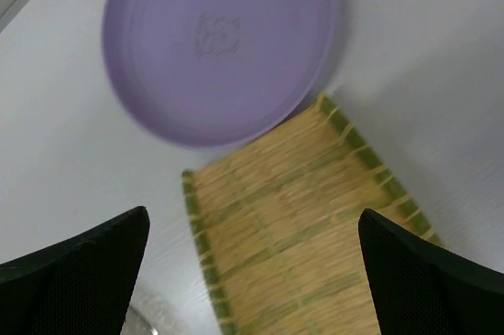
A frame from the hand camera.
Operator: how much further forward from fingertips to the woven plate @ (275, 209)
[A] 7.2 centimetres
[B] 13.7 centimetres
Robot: [A]
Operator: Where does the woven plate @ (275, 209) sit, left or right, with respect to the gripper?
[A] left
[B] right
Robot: [B]
